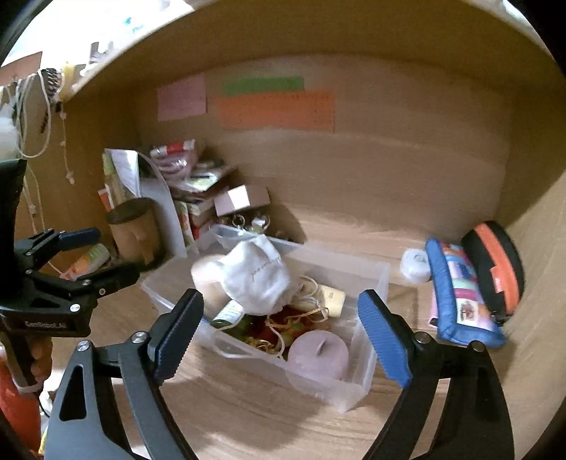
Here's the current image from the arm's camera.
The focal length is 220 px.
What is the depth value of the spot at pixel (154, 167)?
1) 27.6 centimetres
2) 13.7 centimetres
1
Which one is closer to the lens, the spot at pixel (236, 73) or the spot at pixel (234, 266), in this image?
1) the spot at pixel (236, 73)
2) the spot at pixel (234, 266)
2
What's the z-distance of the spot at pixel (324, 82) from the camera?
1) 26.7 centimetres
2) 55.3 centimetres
1
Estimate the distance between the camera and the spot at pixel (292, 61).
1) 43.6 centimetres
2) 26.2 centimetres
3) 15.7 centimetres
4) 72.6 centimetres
2
